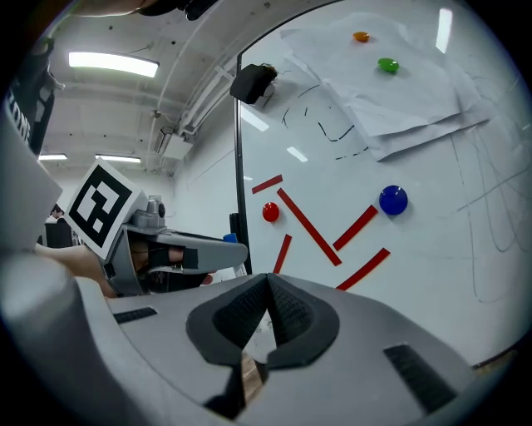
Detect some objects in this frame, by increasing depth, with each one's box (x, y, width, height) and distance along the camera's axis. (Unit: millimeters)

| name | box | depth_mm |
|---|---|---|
| red strip | [333, 206, 44, 45] | 112 |
| red strip | [337, 248, 53, 42] | 113 |
| red strip | [278, 188, 64, 78] | 156 |
| red strip | [273, 235, 19, 39] | 179 |
| red round magnet | [263, 202, 16, 20] | 186 |
| red strip | [252, 175, 31, 19] | 187 |

